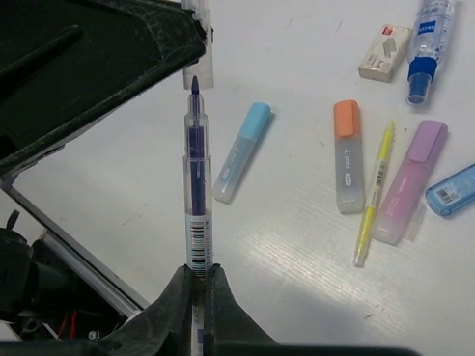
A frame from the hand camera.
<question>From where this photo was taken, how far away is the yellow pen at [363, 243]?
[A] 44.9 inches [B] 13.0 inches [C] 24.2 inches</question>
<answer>[B]</answer>
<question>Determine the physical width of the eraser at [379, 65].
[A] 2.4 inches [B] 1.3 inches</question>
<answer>[B]</answer>
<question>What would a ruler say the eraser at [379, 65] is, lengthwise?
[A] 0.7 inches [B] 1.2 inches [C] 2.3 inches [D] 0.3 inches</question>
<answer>[C]</answer>
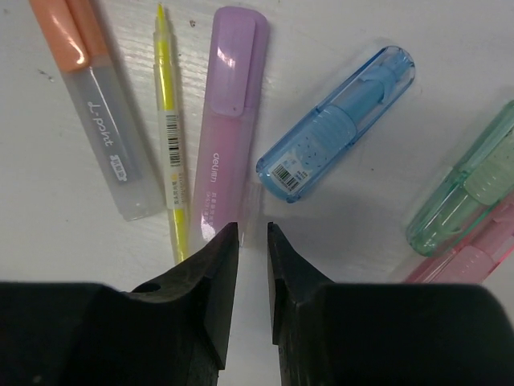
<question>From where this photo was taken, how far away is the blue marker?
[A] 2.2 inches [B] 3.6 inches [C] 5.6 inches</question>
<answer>[C]</answer>
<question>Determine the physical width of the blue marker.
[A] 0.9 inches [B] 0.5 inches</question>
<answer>[A]</answer>
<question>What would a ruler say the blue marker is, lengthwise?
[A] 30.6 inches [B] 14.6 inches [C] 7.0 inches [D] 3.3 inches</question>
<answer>[D]</answer>
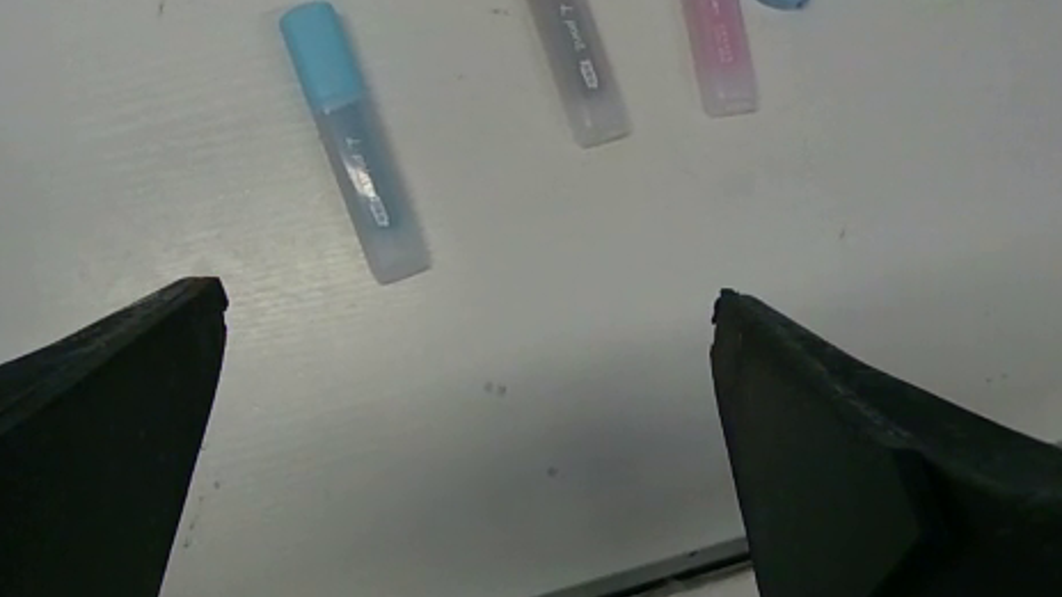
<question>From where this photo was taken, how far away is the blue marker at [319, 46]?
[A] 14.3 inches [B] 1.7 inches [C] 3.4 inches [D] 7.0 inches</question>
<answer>[A]</answer>
